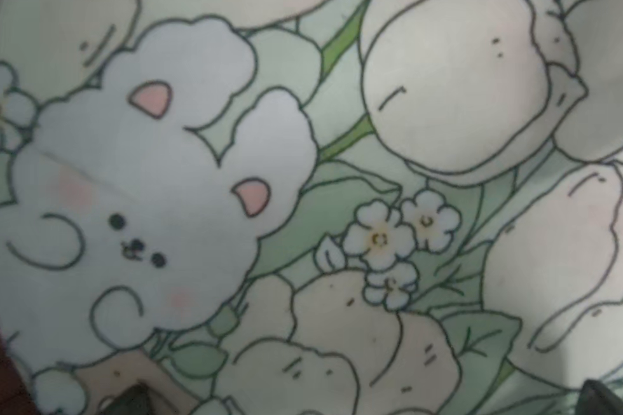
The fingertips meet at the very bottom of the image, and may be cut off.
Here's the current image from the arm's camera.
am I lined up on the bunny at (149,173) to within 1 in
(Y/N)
N

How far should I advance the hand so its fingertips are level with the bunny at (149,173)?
Roughly 0.016 m.

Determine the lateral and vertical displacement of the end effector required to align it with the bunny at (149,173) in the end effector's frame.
0.045 m left, 0.045 m up.

